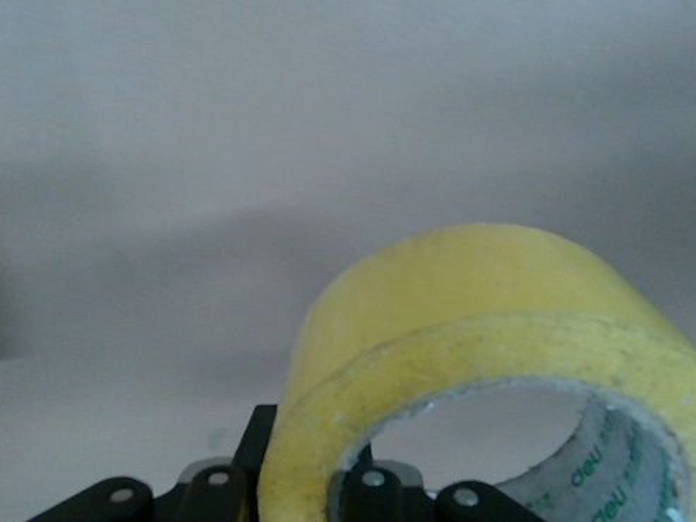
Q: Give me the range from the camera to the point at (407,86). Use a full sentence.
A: From where the picture was taken, the point at (407,86) is about 12.3 in away.
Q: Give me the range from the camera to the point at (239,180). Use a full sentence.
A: From where the picture was taken, the point at (239,180) is about 12.7 in away.
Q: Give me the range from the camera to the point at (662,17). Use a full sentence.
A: From where the picture was taken, the point at (662,17) is about 12.4 in away.
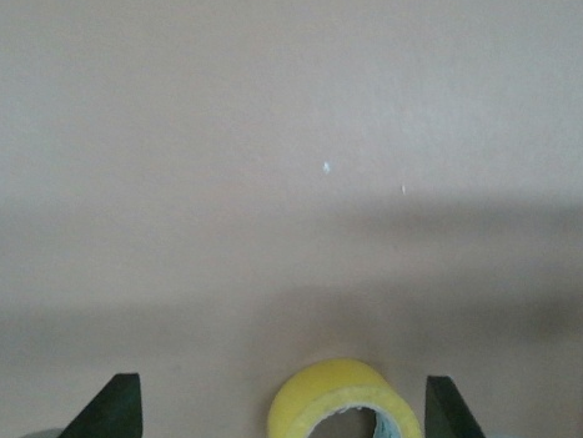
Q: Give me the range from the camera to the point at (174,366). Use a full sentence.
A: From where the picture was taken, the point at (174,366) is about 14.1 in away.
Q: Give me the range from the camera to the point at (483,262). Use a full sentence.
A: From where the picture was taken, the point at (483,262) is about 15.7 in away.
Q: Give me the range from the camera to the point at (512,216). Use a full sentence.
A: From where the picture was taken, the point at (512,216) is about 15.7 in away.
